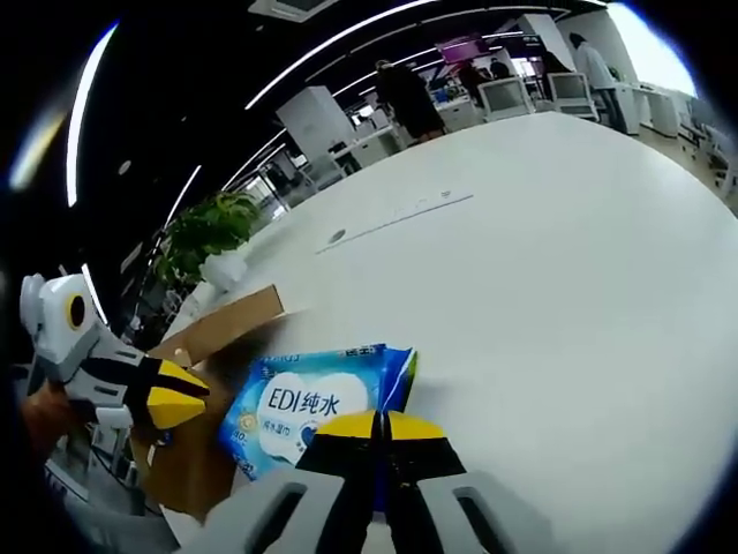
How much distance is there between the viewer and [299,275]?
416 mm

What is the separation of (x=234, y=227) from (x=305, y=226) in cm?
21.5

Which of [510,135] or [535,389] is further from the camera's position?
[510,135]

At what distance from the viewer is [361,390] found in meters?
0.14

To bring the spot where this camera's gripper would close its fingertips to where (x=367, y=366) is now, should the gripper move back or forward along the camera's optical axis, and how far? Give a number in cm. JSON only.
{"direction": "forward", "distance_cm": 2.5}

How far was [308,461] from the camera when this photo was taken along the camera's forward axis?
0.205ft

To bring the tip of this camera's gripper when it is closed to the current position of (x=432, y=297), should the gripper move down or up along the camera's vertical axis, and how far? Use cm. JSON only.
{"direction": "up", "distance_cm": 5.5}

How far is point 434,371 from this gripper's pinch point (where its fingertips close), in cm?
4.5

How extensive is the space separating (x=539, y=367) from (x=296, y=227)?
0.72m

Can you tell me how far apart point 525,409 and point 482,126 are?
87.2cm

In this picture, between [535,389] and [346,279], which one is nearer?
[535,389]

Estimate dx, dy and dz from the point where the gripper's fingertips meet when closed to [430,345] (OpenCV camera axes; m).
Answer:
(0.027, -0.019, 0.053)

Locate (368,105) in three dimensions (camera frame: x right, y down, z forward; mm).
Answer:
(-294, -4807, 4727)

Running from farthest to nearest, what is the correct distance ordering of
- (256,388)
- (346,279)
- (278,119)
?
(278,119), (346,279), (256,388)

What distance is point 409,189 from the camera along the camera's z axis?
444 mm

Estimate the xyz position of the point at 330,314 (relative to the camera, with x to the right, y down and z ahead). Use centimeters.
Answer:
(-5.8, 2.0, 27.8)

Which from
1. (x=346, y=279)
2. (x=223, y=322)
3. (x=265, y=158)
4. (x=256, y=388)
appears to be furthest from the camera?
(x=265, y=158)

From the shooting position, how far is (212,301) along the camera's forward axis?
70.6 cm

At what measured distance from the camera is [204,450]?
155 mm

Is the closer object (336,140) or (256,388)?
(256,388)

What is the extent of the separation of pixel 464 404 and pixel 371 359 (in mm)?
66

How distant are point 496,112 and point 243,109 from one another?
13.783ft

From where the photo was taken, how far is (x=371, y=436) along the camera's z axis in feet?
0.28

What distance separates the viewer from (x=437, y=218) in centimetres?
30.9

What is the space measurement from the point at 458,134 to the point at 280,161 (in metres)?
5.68

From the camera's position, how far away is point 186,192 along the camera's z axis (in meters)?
4.03

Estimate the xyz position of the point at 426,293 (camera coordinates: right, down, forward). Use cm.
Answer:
(4.2, -0.3, 22.3)
